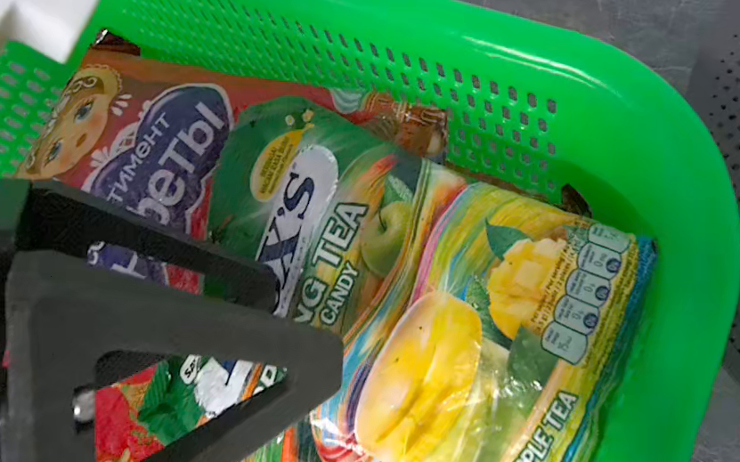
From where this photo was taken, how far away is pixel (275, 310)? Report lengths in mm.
221 millimetres
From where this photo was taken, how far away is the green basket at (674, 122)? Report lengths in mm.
171 millimetres
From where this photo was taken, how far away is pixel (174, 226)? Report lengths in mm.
264 millimetres
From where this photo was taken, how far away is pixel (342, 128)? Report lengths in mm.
237 millimetres
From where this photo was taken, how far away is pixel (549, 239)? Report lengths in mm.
189 millimetres
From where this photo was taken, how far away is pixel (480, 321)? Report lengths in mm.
184 millimetres
